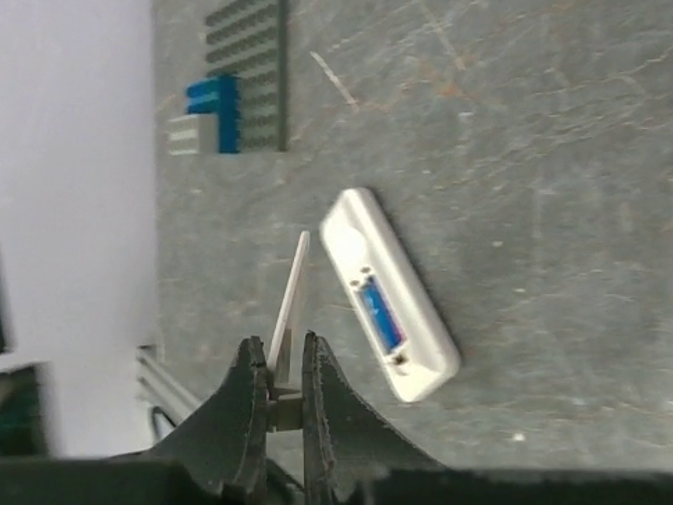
how far away is the point at [124, 332] from the camera in this shot
Answer:
79.7 cm
What depth does the camera see the point at [473, 64] at?
Answer:
31.2 cm
What depth does the camera see the point at [90, 454] at?
Answer:
79.5 cm
At what distance from the camera does the point at [52, 362] appear?
Answer:
74.5 cm
What depth would a depth sensor at the camera report for the point at [282, 194]?
Answer:
47.3 cm
Compute the depth of the point at [274, 276] in camera coordinates.
Answer:
49.2 cm
How far is the point at [124, 332] located from the point at [473, 64]?
Answer:
63.7 cm
